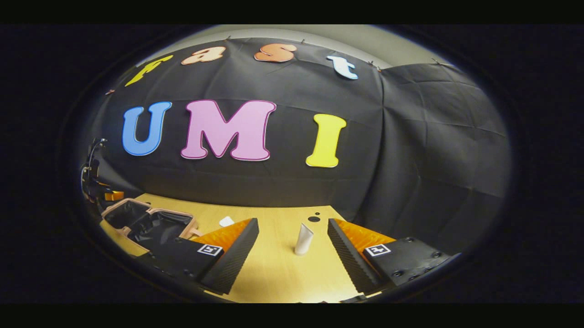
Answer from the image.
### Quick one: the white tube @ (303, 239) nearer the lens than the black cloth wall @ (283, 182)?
Yes

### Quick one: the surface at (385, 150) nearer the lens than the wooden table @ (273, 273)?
No

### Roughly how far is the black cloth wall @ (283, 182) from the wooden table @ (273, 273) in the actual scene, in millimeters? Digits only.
433

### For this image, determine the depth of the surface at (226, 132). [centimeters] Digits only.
46.2

